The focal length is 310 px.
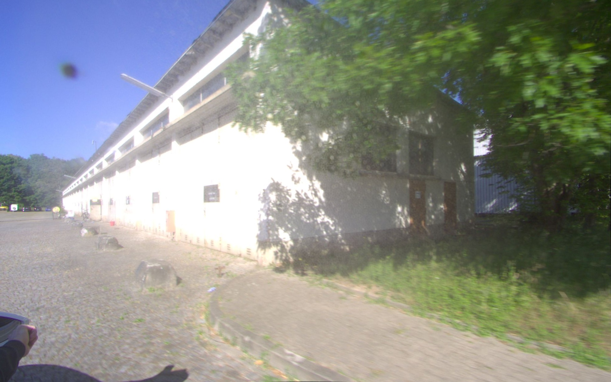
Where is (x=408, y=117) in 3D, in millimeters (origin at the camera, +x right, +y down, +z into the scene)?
(968, -720, 2960)

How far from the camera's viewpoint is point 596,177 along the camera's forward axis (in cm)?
335

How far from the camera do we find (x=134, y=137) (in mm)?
16914

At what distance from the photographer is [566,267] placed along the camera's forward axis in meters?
5.38

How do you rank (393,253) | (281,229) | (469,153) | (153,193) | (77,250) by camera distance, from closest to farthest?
(281,229), (393,253), (77,250), (469,153), (153,193)

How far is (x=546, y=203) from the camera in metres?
9.80

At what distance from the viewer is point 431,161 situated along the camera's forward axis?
11.0m

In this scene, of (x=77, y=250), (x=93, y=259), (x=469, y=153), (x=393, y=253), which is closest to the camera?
(x=393, y=253)

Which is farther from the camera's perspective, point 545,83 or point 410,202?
point 410,202

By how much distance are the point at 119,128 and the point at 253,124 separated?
688 inches

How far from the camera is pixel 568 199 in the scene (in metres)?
9.55

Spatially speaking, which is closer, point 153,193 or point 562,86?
point 562,86

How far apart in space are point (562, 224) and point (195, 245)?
11.6 meters

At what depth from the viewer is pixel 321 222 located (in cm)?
724

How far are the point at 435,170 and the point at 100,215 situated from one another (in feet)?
90.7

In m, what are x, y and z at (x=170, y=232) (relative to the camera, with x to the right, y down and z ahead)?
(-5.14, 1.31, 11.84)

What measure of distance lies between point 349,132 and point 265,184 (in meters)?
2.87

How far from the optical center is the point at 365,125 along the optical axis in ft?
12.8

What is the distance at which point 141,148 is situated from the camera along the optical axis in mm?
14744

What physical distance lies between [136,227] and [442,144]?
15109mm

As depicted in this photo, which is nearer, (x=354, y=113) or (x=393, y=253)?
(x=354, y=113)

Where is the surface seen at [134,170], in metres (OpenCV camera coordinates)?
(-9.36, -1.40, 17.09)

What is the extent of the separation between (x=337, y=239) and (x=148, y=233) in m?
10.5
